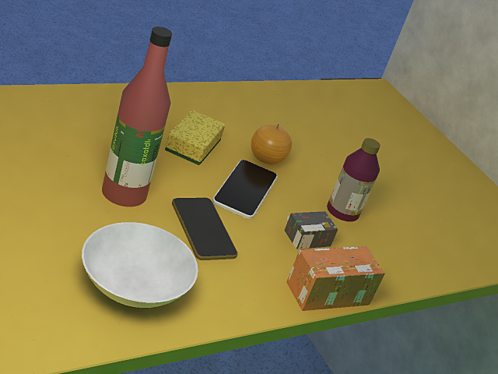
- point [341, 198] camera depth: 5 ft
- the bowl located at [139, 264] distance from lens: 4 ft
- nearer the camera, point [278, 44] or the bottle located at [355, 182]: the bottle located at [355, 182]
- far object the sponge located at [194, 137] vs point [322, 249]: the sponge located at [194, 137]
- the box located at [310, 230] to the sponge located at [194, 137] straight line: 1 ft
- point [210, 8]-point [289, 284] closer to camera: point [289, 284]
